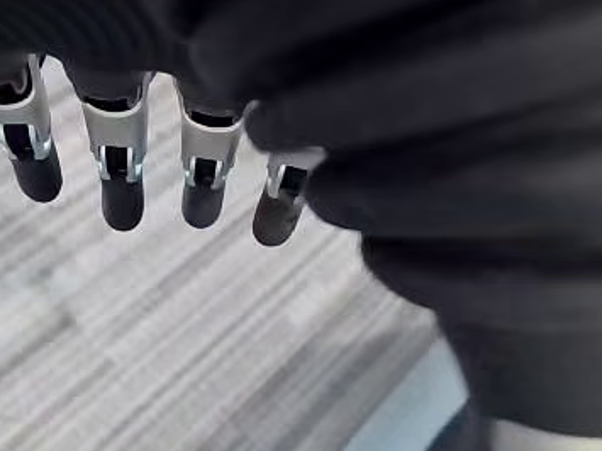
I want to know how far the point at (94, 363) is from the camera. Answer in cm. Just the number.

54.1

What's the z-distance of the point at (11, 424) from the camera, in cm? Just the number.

48.2

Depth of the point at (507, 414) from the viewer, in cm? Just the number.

8.0

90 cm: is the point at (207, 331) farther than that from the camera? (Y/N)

N.

